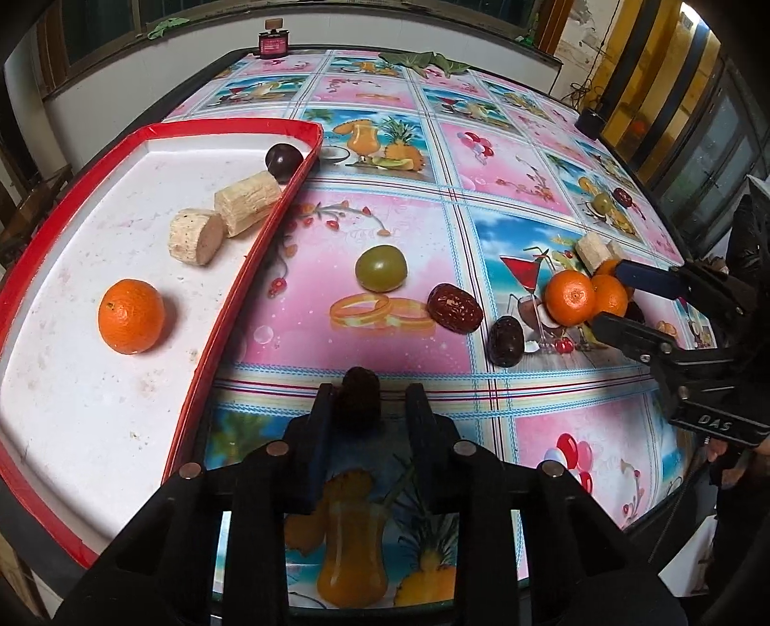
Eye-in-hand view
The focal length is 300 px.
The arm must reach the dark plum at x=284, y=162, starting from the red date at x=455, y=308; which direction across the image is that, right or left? left
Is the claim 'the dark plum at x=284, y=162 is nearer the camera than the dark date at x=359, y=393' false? yes
